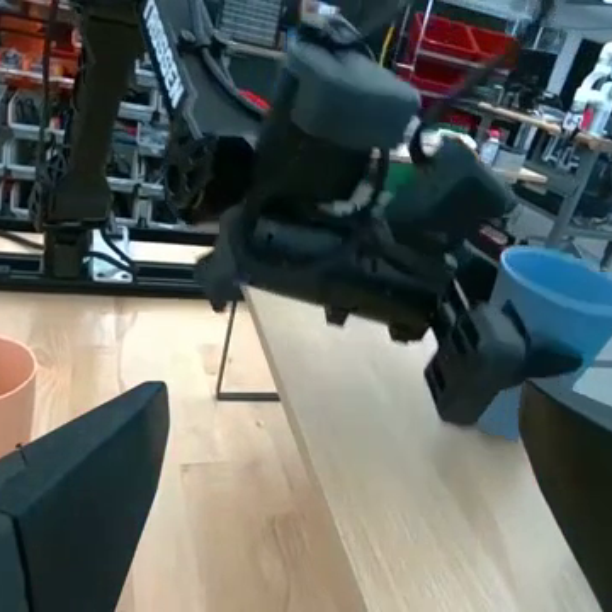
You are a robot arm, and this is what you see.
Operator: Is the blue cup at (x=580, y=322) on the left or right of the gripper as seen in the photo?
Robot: right
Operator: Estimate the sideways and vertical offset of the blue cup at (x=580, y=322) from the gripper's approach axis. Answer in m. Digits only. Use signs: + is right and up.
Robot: [0.142, -0.052]
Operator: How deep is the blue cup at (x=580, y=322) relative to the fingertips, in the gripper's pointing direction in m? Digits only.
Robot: 0.171
